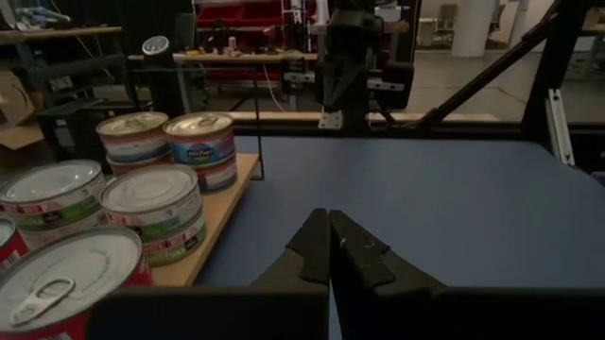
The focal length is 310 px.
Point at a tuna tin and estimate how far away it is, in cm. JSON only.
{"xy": [198, 131], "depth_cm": 36.3}
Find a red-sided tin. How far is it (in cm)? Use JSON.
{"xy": [72, 272], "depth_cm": 19.8}
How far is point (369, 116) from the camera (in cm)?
72.6
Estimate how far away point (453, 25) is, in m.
4.905
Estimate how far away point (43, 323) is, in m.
0.162
